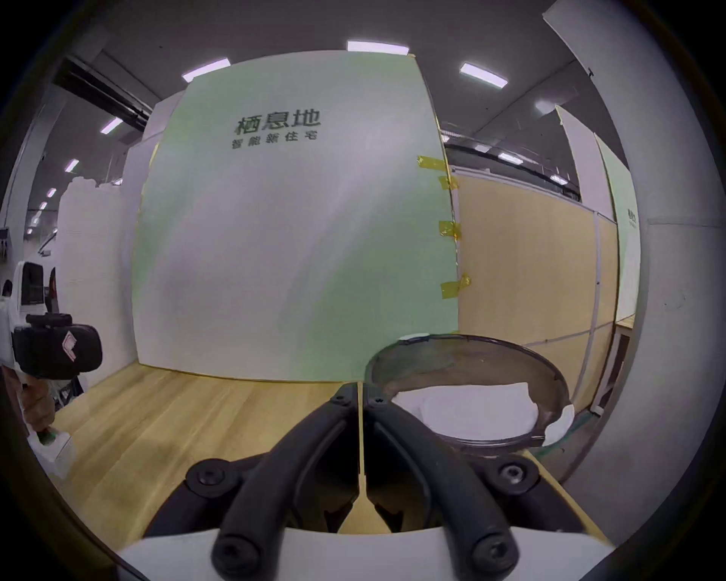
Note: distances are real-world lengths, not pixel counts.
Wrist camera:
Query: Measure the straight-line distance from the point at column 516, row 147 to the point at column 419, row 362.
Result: The vector from the point at column 516, row 147 to the point at column 419, row 362 has a length of 572.0 cm.
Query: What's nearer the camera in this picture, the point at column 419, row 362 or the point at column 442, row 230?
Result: Depth-wise, of the point at column 419, row 362 and the point at column 442, row 230, the nearer is the point at column 419, row 362.
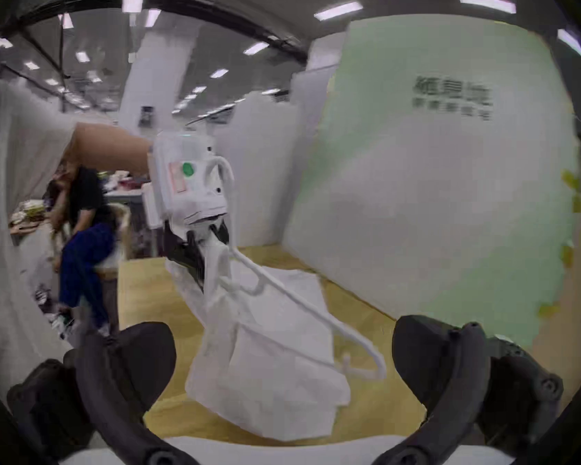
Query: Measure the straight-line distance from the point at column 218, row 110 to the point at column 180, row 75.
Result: The vector from the point at column 218, row 110 to the point at column 180, row 75 has a length of 112.1 cm.
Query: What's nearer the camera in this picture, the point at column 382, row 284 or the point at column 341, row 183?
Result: Depth-wise, of the point at column 382, row 284 and the point at column 341, row 183, the nearer is the point at column 382, row 284.
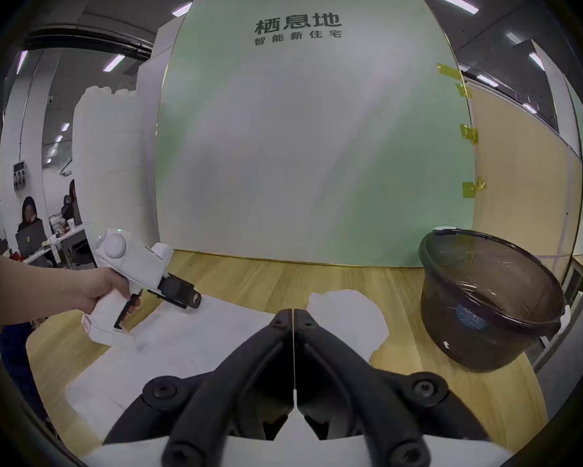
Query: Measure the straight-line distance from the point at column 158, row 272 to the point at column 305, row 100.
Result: The vector from the point at column 158, row 272 to the point at column 305, row 100 has a length of 54.2 cm.
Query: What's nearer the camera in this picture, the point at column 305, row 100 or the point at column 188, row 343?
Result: Depth-wise, of the point at column 305, row 100 and the point at column 188, row 343, the nearer is the point at column 188, row 343.
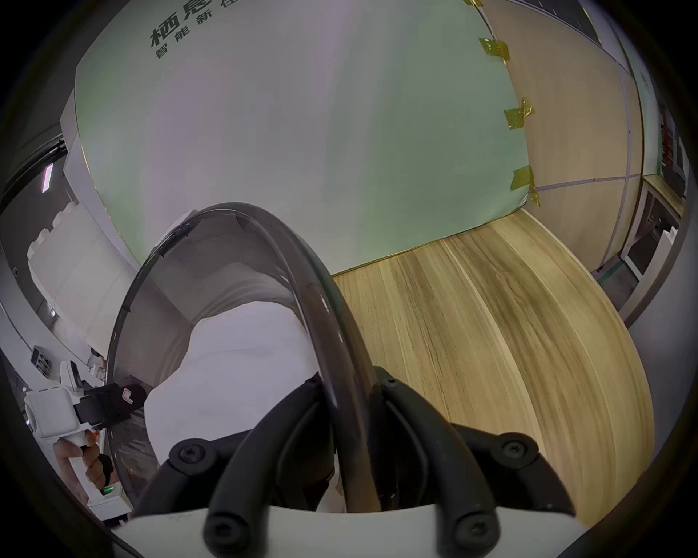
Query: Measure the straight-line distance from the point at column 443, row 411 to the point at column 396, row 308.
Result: The vector from the point at column 443, row 411 to the point at column 396, row 308 has a length of 20.8 cm.
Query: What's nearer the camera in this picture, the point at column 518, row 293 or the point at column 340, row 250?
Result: Depth-wise, of the point at column 518, row 293 and the point at column 340, row 250, the nearer is the point at column 518, row 293.
